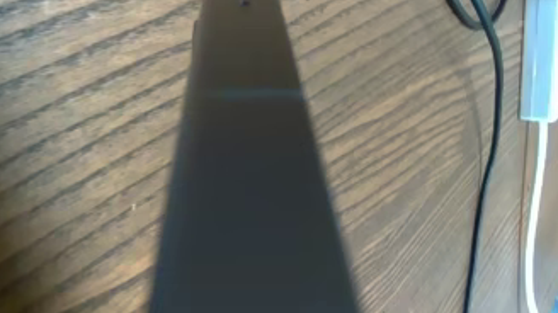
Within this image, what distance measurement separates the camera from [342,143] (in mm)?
243

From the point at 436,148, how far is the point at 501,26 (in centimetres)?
12.6

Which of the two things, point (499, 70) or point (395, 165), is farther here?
point (499, 70)

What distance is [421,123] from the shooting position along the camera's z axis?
0.309 meters

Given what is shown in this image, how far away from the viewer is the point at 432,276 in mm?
357

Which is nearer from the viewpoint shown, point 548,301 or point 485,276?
point 485,276

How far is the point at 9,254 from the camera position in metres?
0.124

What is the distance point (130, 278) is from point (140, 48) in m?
0.064

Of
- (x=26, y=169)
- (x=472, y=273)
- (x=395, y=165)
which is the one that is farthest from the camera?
(x=472, y=273)

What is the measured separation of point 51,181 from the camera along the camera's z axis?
0.431 ft

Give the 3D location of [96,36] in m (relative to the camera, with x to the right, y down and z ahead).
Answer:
(-0.046, -0.030, 0.137)

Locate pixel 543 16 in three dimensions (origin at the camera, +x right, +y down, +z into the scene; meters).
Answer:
(0.200, -0.106, 0.438)

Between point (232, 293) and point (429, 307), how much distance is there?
0.343 metres

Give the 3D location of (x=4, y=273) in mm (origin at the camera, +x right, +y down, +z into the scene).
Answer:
(-64, 27, 124)

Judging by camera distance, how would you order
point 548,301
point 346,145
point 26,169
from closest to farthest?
point 26,169, point 346,145, point 548,301

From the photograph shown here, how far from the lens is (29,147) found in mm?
126

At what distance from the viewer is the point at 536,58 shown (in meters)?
0.452

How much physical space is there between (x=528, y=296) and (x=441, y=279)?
0.848 ft

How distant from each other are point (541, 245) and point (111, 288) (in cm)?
59.0

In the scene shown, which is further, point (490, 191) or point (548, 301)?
point (548, 301)

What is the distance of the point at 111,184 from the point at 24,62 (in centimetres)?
3.9

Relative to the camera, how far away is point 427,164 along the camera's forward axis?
32.6 cm

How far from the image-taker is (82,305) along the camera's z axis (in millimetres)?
142
